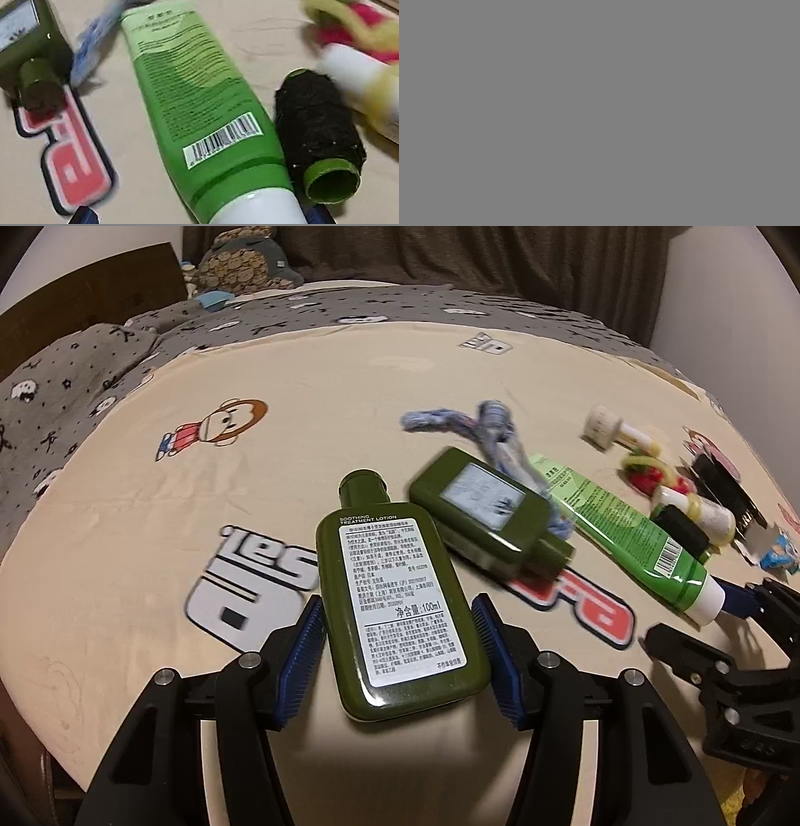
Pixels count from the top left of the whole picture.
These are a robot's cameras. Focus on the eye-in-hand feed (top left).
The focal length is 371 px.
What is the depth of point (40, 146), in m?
0.156
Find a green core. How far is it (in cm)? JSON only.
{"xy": [319, 135], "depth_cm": 11.2}
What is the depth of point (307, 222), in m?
0.106
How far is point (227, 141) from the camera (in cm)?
12.2
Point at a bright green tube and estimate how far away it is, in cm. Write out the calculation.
Position in the image: (205, 121)
Edge pixels: (163, 164), (272, 122)
Apparent span = √((272 − 163)² + (164 − 122)²) = 117 px
Real span ≈ 4.1 cm
Distance = focal length × real span ÷ apparent span = 371 × 4.1 ÷ 117 = 13.0 cm
